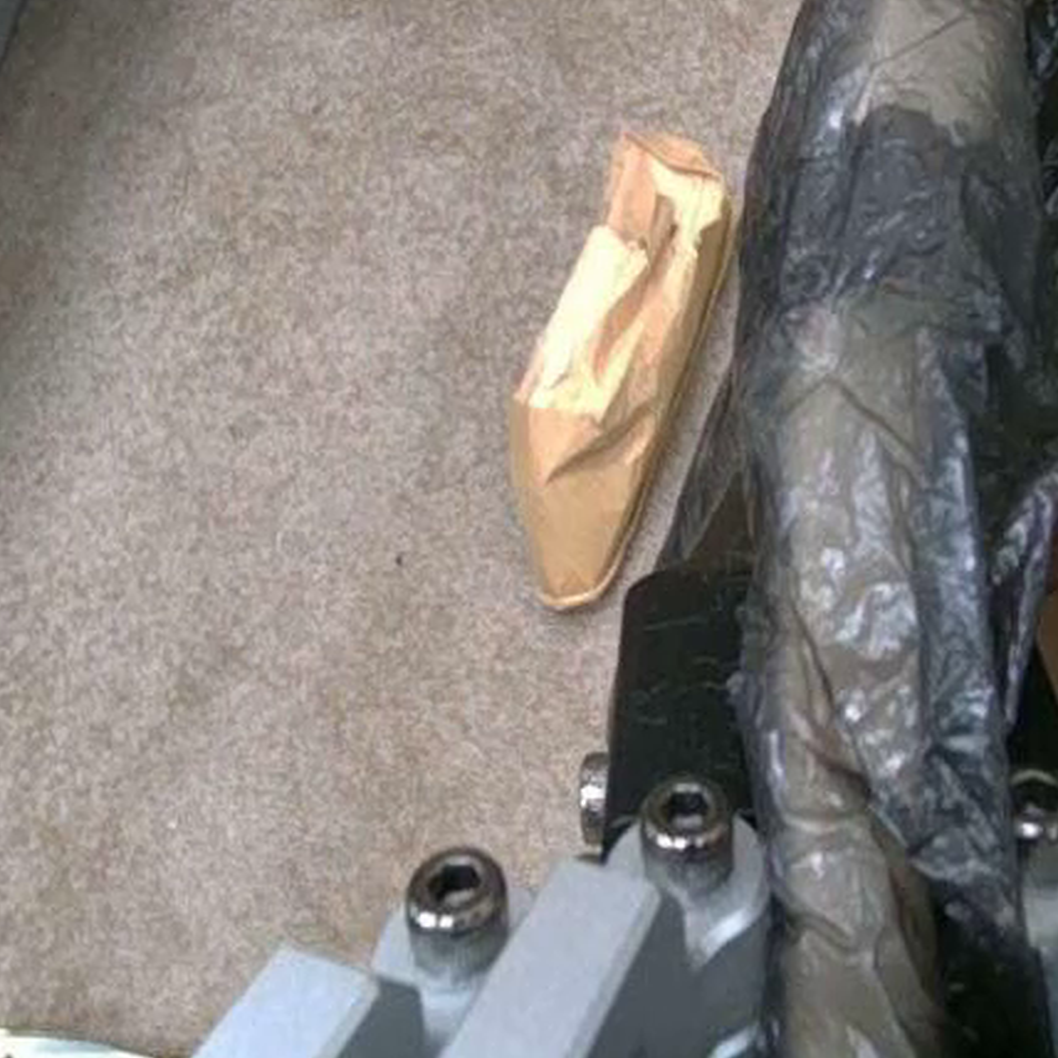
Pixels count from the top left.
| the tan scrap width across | 7.2 cm |
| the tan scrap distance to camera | 54.9 cm |
